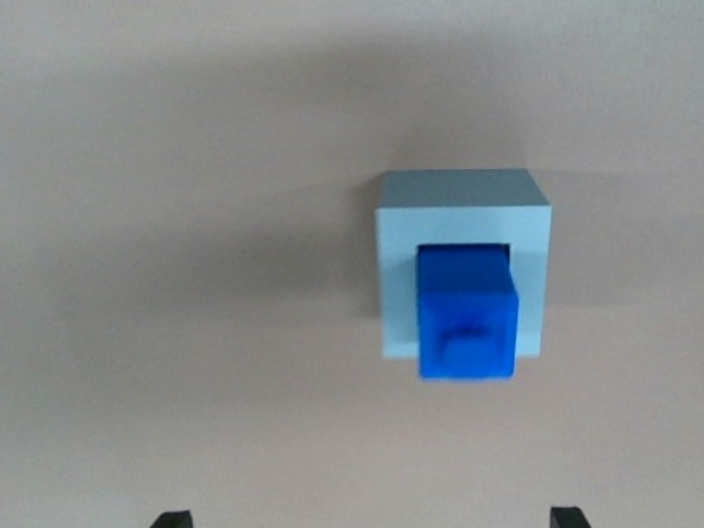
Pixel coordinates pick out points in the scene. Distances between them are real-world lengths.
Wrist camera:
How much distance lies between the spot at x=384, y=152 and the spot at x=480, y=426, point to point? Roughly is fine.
approx. 227 mm
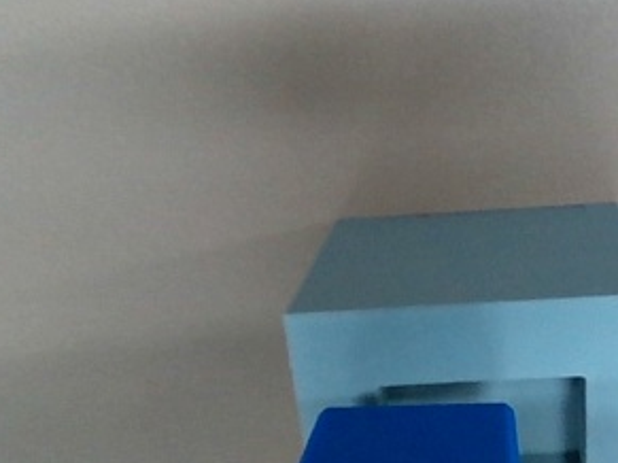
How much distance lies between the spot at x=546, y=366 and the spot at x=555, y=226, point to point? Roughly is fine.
approx. 61 mm
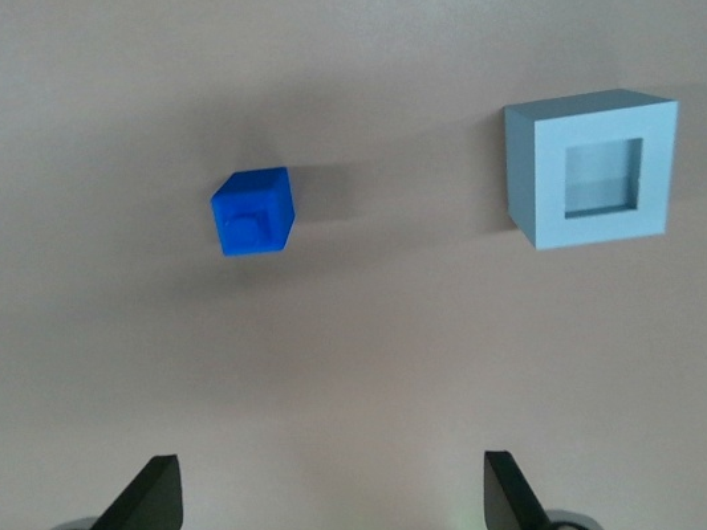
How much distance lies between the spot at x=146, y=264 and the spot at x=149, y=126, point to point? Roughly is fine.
approx. 122 mm
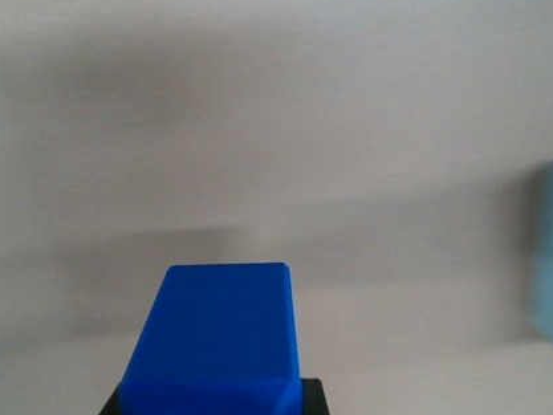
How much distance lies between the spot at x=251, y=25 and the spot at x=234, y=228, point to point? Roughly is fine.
approx. 97 mm
